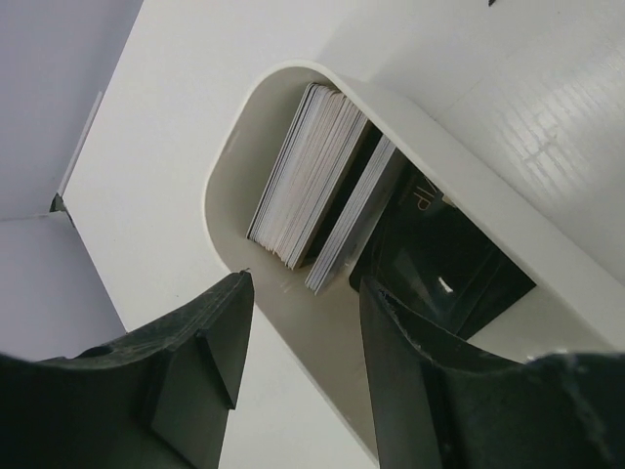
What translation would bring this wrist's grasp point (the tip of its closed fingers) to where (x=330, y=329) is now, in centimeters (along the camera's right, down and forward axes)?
(1.3, 3.0, 4.3)

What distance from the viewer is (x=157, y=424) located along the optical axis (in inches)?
2.53

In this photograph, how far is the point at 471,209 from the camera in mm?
122

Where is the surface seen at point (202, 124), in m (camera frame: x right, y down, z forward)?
(-0.088, -0.090, 0.302)

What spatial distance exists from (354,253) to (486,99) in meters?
0.103

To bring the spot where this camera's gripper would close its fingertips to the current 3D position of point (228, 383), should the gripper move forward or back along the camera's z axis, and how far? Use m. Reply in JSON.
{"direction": "back", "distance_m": 0.038}

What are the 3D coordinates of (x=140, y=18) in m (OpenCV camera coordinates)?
(-0.147, -0.186, 0.320)

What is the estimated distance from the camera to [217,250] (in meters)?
0.190

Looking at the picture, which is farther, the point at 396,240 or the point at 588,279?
the point at 396,240

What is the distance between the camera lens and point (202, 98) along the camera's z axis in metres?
0.296

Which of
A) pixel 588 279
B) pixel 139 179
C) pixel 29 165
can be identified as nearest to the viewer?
pixel 588 279

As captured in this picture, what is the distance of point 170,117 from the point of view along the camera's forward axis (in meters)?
0.323

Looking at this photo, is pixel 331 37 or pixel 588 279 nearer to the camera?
pixel 588 279

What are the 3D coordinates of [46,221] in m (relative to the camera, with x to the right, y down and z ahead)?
(-0.348, -0.022, 0.494)

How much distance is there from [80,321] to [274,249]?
375mm

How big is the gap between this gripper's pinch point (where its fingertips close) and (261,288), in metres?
0.044

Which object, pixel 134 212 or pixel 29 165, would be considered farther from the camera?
pixel 29 165

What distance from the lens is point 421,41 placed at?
0.193 m

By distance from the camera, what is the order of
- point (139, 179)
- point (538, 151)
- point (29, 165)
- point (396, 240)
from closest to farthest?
1. point (538, 151)
2. point (396, 240)
3. point (139, 179)
4. point (29, 165)

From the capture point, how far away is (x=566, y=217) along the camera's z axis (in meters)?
0.170

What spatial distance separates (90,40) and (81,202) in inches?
7.25

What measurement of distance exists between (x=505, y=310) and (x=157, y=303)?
32.7 cm

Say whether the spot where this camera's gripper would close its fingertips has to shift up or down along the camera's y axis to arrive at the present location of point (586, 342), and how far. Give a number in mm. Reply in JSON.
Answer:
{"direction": "down", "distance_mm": 32}

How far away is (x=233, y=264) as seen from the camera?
0.190m

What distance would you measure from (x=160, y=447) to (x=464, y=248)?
0.161 meters

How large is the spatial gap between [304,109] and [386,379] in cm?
13.4

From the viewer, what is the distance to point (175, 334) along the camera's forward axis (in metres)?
0.086
